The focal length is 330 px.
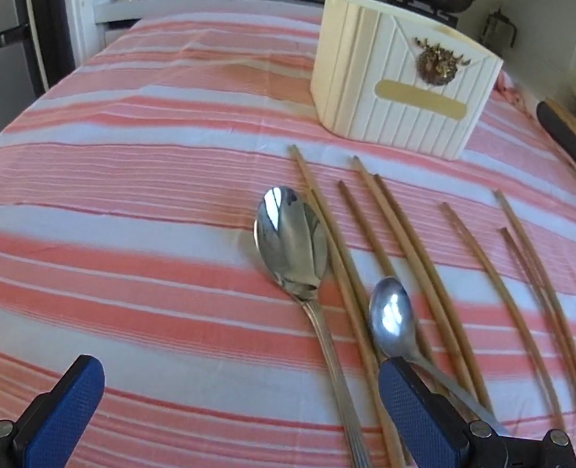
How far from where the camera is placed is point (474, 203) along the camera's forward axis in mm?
263

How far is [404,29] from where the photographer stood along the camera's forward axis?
20.8cm

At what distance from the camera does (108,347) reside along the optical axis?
0.131m

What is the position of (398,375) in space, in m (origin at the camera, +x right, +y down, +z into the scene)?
(0.038, 0.045, 0.097)

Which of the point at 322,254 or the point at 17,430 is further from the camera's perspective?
the point at 322,254

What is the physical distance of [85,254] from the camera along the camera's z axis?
16.3cm

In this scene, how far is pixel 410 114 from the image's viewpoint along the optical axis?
26.7 cm

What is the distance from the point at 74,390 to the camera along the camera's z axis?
73mm

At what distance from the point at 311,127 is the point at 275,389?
0.228 meters

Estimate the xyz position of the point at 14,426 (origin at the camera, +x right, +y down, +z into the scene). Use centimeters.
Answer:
(-6.8, 4.8, 5.0)

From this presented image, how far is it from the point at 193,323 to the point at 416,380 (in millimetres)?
105

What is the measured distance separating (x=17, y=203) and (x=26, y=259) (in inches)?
2.44

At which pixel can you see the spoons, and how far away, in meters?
(290, 238), 0.174 meters

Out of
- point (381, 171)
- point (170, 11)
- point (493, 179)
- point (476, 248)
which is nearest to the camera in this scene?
point (476, 248)

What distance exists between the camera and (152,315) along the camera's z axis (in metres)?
0.148

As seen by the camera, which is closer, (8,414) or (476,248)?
(8,414)

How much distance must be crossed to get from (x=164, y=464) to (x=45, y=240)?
0.152m

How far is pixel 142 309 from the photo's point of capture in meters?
0.149
